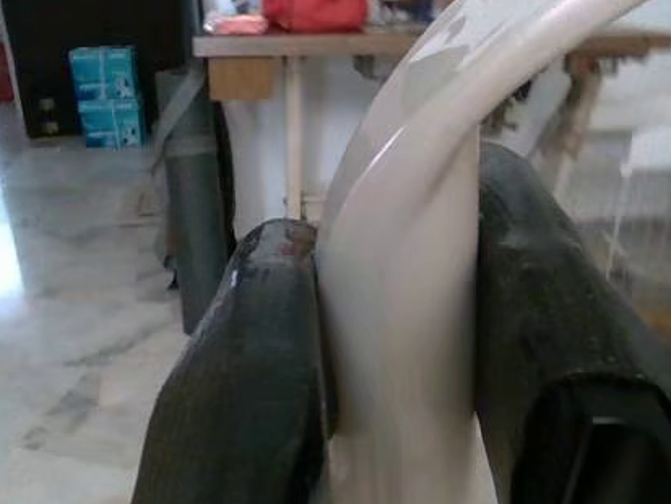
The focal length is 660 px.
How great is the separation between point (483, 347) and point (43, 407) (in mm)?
1331

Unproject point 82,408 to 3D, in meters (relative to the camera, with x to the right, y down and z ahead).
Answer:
(-0.481, 0.297, 1.237)

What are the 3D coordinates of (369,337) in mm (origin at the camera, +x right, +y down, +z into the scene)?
(4, 10, 75)

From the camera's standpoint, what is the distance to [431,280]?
7.1cm

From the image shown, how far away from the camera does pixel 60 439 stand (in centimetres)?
115.7

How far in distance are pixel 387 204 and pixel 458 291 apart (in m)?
0.01

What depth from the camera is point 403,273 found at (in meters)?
0.07

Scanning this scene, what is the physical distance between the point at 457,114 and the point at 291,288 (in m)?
0.03

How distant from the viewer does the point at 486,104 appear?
0.208 ft

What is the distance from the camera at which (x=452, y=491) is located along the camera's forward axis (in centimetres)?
9.0

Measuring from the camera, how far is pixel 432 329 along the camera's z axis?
0.07 metres

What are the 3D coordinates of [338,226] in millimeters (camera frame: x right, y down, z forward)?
(0, -3, 71)

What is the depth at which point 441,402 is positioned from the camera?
0.262 feet

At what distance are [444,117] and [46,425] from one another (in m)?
1.30

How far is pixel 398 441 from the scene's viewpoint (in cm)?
8.3

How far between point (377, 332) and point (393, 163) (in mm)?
20

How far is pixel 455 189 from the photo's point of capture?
0.222 feet
